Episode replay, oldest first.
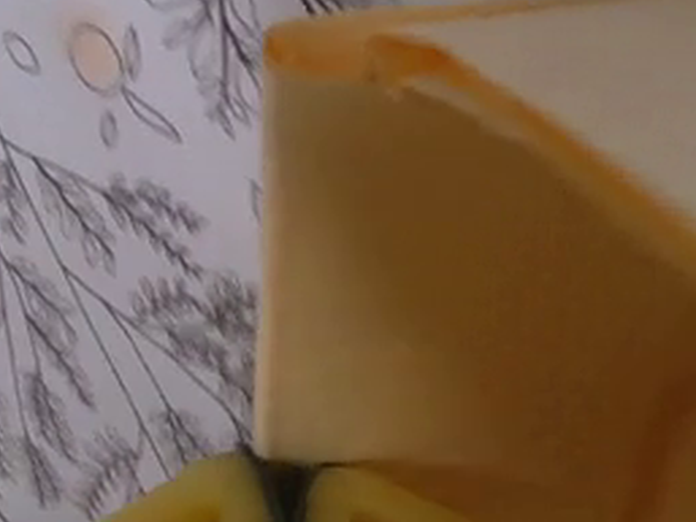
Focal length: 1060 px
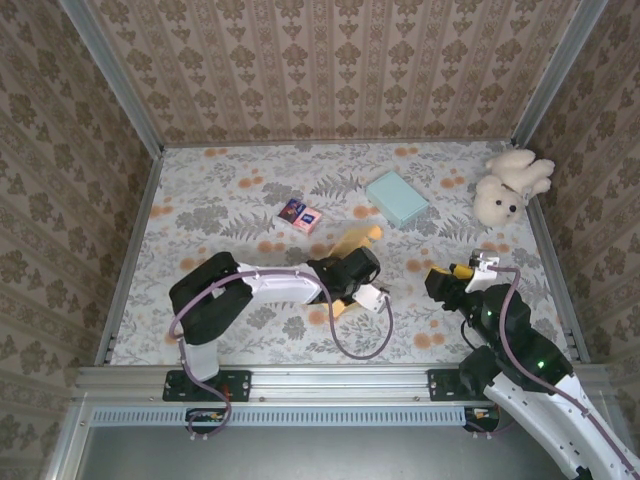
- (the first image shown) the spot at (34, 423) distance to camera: 17.8 centimeters.
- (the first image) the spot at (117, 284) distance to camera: 14.7 centimeters.
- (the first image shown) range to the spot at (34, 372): 17.0 centimeters.
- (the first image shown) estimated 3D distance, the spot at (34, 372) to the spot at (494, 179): 11.7 centimeters.
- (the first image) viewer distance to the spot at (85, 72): 13.0 centimeters.
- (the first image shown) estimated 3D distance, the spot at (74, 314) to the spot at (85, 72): 4.2 centimeters.
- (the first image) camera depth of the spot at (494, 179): 7.2 centimeters.
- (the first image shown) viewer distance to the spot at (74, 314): 15.6 centimeters.
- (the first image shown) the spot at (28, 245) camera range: 15.4 centimeters.
